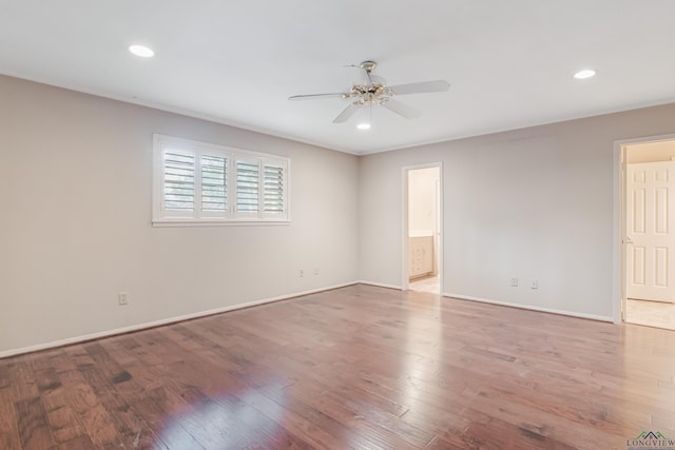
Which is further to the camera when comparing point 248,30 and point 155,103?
point 155,103

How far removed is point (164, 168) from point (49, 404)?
8.26 feet

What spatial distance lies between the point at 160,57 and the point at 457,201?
433 cm

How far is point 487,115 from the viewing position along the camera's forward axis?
4.19m

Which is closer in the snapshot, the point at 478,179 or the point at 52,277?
the point at 52,277

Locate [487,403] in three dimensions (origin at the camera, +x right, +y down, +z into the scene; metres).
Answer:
(0.99, 1.17, 2.21)

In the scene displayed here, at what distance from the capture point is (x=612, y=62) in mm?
2766

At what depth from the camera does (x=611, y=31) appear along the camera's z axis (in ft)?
7.53

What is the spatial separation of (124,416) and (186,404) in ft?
1.13

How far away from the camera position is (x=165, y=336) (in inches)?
140

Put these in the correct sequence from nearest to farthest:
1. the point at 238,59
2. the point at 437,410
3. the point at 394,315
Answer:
1. the point at 437,410
2. the point at 238,59
3. the point at 394,315

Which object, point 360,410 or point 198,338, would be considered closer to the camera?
point 360,410

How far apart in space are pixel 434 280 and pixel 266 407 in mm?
5410

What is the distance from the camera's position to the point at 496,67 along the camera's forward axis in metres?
2.87

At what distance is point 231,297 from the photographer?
4.59 metres

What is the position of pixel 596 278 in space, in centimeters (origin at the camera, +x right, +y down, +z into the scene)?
(317, 66, 411)

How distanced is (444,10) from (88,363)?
12.6ft

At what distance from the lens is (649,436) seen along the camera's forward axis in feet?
6.13

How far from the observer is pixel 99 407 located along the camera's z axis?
2.18 meters

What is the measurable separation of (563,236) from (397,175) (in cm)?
271

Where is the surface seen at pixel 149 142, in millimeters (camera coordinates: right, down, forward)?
(-2133, -932, 3811)

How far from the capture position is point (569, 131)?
14.0ft

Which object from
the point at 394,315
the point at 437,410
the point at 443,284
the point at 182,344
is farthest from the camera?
the point at 443,284
